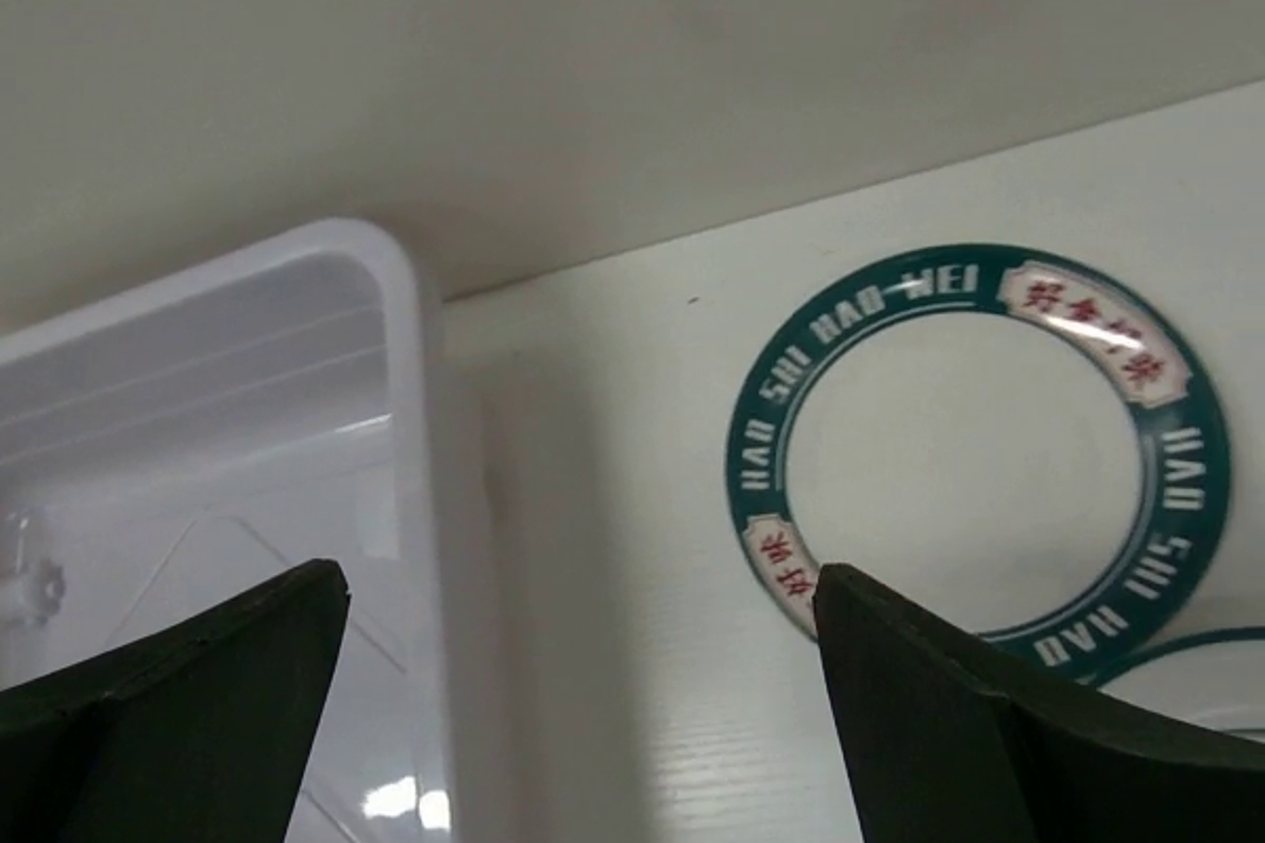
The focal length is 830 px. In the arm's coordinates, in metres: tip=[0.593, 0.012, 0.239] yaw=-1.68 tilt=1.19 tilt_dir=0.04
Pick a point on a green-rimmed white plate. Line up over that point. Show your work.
Green-rimmed white plate: pixel (981, 454)
Where the gripper would land: (778, 661)
Gap right in the image ≈ 0.085 m
Gap up in the image ≈ 0.079 m
Image right, in the arm's axes = (cos(yaw), sin(yaw)) = (cos(-1.68), sin(-1.68)) = (-0.109, -0.994)
Image up, in the arm's axes = (-sin(yaw), cos(yaw)) = (0.994, -0.109)
Move = gap right × image right + gap up × image up = 0.085 × (-0.109, -0.994) + 0.079 × (0.994, -0.109) = (0.069, -0.093) m
New position = tip + move = (0.593, 0.012) + (0.069, -0.093) = (0.662, -0.081) m
Length of the move = √(0.069² + (-0.093)²) = 0.116 m
Lined up already (within 0.02 m)? 0.116 ≥ 0.02, so no
